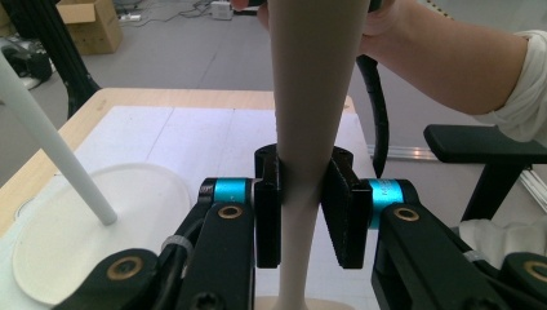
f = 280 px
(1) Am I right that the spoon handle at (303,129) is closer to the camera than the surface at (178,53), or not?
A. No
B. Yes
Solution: B
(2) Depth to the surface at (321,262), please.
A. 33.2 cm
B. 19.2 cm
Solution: A
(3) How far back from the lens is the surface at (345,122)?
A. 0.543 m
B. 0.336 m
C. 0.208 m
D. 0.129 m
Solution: A
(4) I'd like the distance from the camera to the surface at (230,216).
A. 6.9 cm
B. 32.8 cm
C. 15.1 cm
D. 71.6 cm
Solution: A
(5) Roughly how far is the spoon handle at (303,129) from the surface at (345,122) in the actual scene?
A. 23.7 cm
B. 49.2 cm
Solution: B
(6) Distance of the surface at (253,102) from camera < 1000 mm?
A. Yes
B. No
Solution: A
